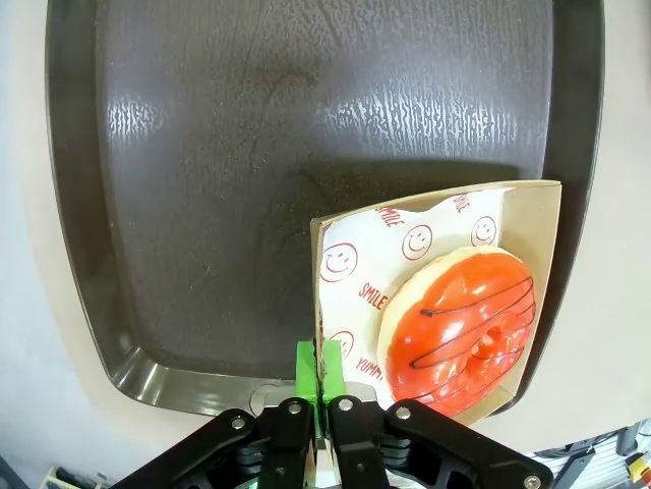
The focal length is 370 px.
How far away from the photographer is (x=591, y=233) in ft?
0.65

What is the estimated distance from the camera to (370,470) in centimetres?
7.3

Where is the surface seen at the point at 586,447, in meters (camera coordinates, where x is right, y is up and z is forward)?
(0.502, -0.380, 0.504)

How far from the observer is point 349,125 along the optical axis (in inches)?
6.89

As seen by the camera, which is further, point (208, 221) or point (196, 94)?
point (208, 221)

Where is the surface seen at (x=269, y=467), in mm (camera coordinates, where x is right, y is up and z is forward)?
(-13, -52, 77)

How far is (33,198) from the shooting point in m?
0.20

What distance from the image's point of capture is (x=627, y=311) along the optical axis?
0.722 feet

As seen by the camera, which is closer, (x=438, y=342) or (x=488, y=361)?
(x=438, y=342)

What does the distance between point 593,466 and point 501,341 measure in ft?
2.52

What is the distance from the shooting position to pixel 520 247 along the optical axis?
177 millimetres

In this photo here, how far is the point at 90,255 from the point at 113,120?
81 millimetres

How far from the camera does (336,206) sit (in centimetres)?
19.1

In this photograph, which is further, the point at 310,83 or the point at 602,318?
the point at 602,318

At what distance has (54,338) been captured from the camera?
0.25 metres

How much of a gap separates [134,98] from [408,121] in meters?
0.15

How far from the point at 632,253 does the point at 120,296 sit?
0.36 metres
